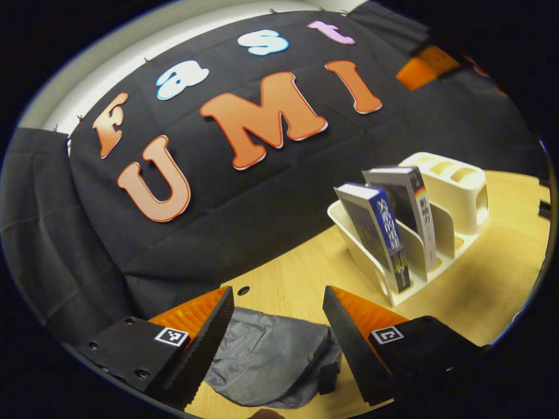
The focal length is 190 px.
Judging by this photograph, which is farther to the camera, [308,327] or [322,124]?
[322,124]

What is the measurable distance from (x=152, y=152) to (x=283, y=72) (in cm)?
60.6

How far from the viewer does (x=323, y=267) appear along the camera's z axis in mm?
549

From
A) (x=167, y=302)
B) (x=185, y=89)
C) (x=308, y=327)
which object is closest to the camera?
(x=308, y=327)

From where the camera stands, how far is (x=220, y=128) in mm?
570

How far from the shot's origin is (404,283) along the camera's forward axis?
0.917ft

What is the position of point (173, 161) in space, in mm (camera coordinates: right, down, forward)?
(-380, -200, 577)

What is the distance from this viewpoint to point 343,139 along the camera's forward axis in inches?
24.83

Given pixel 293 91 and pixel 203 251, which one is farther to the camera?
pixel 203 251

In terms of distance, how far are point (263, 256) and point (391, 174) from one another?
0.622m

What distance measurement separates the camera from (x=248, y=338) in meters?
0.345

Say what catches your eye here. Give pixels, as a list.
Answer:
- cream bookshelf (445, 225)
- wooden table (490, 297)
- grey schoolbag (266, 364)

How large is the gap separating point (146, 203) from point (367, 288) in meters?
0.822

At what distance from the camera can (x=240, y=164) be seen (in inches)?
24.09

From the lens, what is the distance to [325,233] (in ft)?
2.492

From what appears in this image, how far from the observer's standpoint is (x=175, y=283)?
2.438 feet

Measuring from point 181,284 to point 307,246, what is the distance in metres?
0.636

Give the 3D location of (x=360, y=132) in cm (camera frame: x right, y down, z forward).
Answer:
(31.3, -33.7, 61.2)
